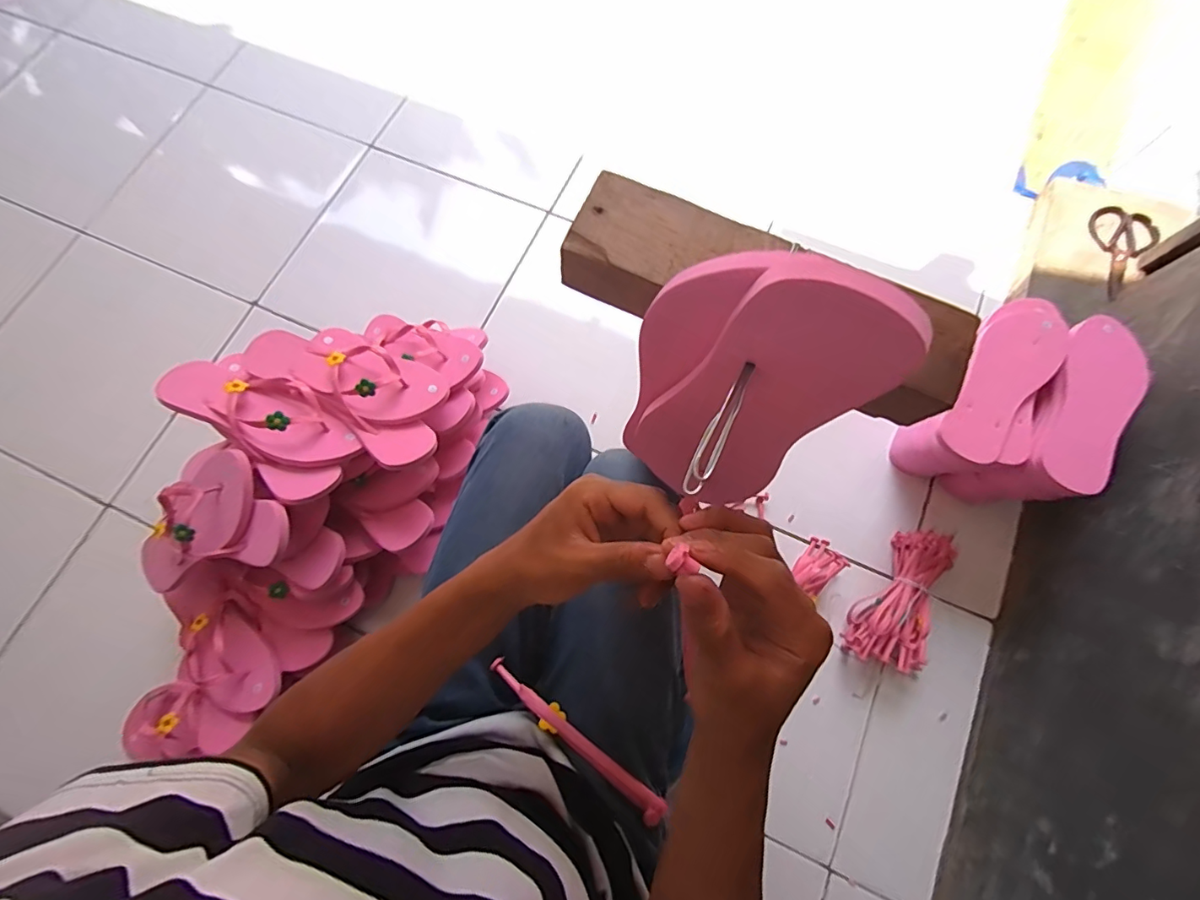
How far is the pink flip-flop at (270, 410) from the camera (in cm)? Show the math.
Opposite edges: (175, 367), (345, 459)
Physical size ≈ 23.5 cm
Size in pixels = √((345 − 175)² + (459 − 367)²) = 193 px
Focal length ≈ 500 px
Distance = focal length × physical size ÷ size in pixels = 500 × 23.5 ÷ 193 = 60.9 cm
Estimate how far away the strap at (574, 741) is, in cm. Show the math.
Opposite edges: (493, 660), (663, 819)
Physical size ≈ 20.7 cm
Size in pixels = √((663 − 493)² + (819 − 660)²) = 233 px
Distance = focal length × physical size ÷ size in pixels = 500 × 20.7 ÷ 233 = 44.4 cm
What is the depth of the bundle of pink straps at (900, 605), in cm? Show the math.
Opposite edges: (916, 530), (878, 663)
Physical size ≈ 20.0 cm
Size in pixels = √((916 − 878)² + (663 − 530)²) = 138 px
Distance = focal length × physical size ÷ size in pixels = 500 × 20.0 ÷ 138 = 72.5 cm
